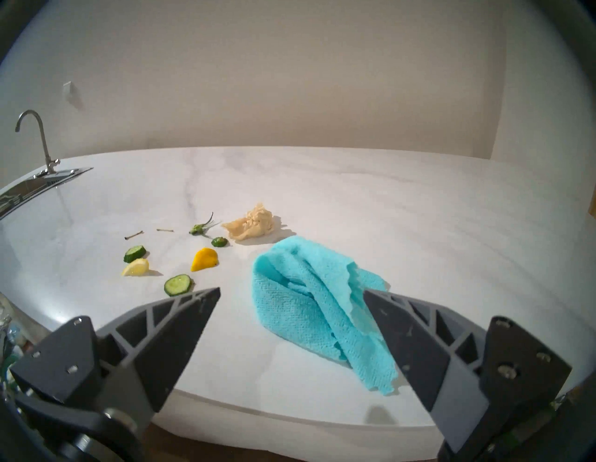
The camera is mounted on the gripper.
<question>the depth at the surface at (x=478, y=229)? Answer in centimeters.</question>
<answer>32.0</answer>
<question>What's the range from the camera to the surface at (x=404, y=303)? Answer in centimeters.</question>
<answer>8.5</answer>
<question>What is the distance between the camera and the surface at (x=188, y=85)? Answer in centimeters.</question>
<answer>93.0</answer>
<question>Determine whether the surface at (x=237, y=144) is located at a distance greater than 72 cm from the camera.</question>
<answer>yes</answer>
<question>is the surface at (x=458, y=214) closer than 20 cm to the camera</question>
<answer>no</answer>
